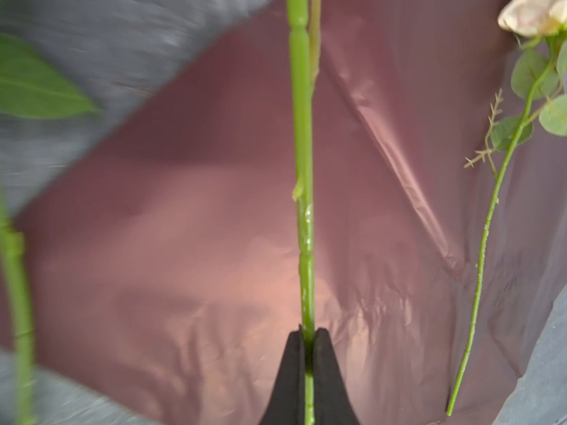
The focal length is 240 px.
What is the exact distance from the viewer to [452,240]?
25.4 cm

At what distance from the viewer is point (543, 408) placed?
0.429m

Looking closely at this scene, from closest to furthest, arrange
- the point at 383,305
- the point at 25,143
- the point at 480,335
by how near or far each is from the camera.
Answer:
1. the point at 25,143
2. the point at 383,305
3. the point at 480,335

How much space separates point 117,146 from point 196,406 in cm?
18.2

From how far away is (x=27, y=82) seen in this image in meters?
0.126

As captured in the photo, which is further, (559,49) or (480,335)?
(480,335)

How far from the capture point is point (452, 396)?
1.005 ft

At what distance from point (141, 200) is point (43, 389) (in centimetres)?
11.9

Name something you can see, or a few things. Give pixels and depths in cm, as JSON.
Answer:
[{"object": "cream rose", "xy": [543, 14], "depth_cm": 20.2}]

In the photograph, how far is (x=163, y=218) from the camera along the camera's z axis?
15.8 centimetres

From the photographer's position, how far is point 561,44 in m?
0.203

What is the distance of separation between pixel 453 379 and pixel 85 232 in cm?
42.3

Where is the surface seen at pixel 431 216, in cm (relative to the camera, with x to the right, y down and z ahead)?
(15.5, 0.4, 23.7)

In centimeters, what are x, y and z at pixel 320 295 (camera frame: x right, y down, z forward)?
(3.3, 6.8, 20.8)

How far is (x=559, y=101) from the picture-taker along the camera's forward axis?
21.9 centimetres

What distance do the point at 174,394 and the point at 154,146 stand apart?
16.4 centimetres

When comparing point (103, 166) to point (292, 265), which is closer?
point (103, 166)

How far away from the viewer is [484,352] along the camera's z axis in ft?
1.045
